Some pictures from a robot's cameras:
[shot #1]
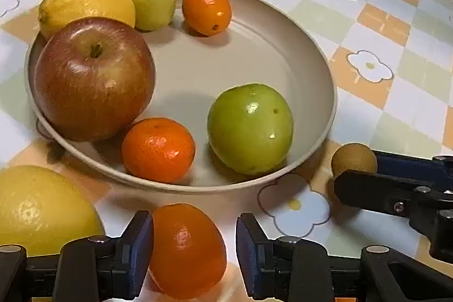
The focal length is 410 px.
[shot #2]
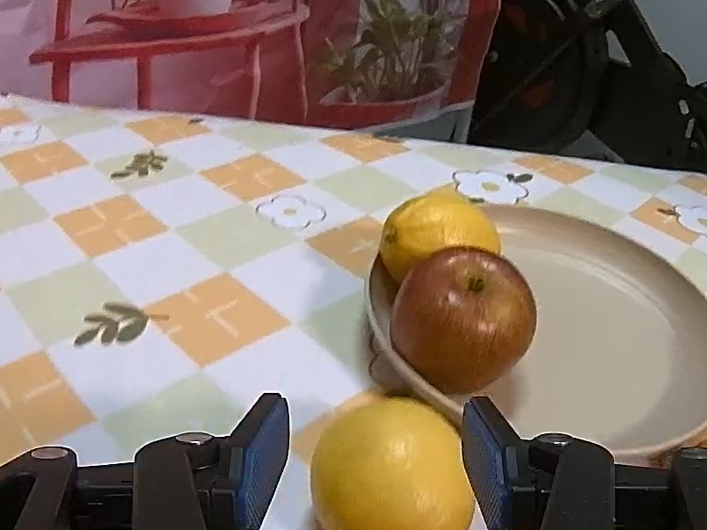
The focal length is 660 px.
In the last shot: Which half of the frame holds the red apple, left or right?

right

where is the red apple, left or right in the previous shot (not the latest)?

left

